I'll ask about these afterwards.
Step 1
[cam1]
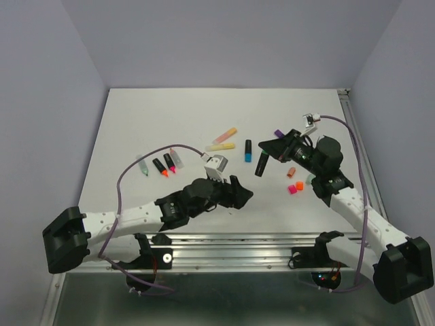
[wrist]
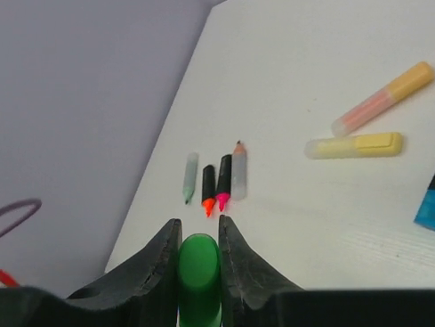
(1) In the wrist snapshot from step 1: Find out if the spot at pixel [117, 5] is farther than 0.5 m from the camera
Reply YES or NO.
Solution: YES
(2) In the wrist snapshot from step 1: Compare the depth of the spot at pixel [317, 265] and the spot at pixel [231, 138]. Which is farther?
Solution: the spot at pixel [231, 138]
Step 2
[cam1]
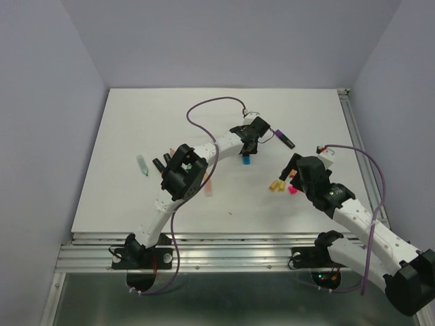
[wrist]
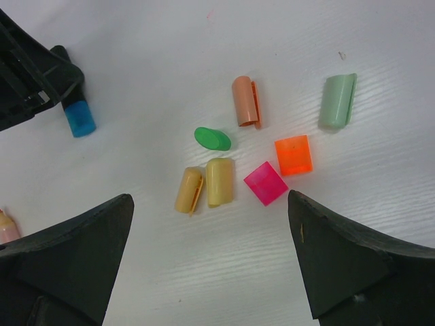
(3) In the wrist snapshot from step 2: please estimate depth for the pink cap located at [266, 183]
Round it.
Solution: 0.23 m
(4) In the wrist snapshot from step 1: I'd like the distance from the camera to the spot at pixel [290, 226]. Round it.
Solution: 0.43 m
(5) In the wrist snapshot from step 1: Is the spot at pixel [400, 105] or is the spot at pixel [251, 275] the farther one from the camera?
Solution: the spot at pixel [400, 105]
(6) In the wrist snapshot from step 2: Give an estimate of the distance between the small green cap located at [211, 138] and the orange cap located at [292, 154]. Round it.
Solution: 0.07 m
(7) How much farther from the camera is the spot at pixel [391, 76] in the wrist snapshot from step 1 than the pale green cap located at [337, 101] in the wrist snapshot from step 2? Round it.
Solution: 0.20 m
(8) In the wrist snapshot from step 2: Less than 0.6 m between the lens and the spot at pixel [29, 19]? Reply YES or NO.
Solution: YES
